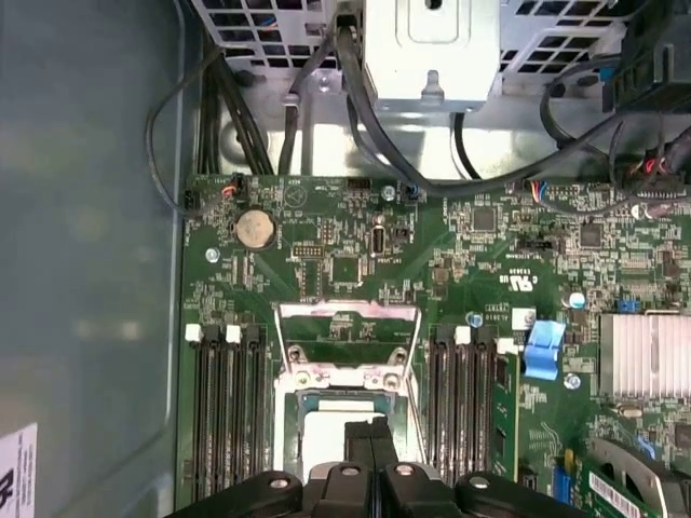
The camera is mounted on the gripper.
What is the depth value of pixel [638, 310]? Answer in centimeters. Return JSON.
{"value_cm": 23}
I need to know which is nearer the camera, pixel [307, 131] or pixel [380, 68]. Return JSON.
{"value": "pixel [380, 68]"}
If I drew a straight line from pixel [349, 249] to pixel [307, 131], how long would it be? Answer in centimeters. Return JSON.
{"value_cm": 8}
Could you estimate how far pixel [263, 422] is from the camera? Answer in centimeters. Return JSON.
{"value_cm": 23}
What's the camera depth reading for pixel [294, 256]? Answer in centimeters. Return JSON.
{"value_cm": 23}
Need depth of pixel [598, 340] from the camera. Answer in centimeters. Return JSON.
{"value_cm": 23}
